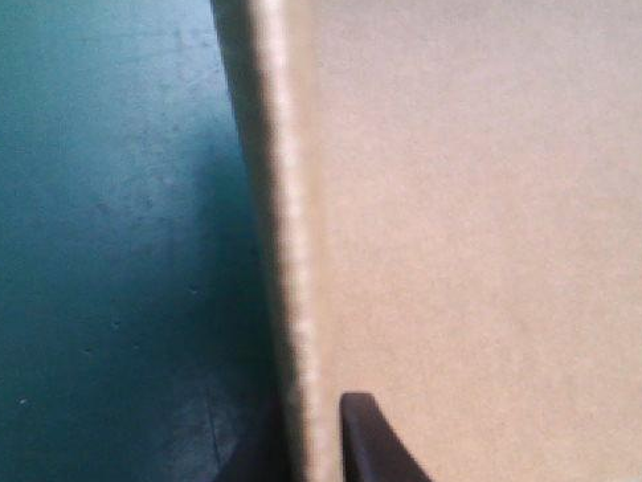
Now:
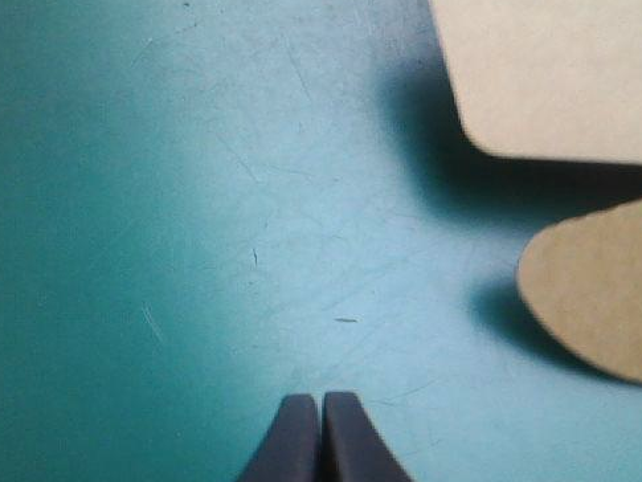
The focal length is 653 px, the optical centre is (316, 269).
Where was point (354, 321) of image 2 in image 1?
out of view
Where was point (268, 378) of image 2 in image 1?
out of view
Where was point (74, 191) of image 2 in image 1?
out of view
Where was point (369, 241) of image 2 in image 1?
out of view
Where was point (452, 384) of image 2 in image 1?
out of view
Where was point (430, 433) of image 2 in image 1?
out of view
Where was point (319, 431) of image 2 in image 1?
on the gripper
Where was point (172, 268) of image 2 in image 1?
out of view
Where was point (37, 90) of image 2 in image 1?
out of view
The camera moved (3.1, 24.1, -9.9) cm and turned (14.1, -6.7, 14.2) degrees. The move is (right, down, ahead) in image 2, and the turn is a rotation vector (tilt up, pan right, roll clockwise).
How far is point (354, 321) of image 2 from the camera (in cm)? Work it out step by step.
In image 1: out of view, so can't triangulate
Estimated depth ≈ 29.4 cm
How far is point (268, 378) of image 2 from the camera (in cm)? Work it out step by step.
In image 1: out of view, so can't triangulate
Estimated depth ≈ 28.5 cm
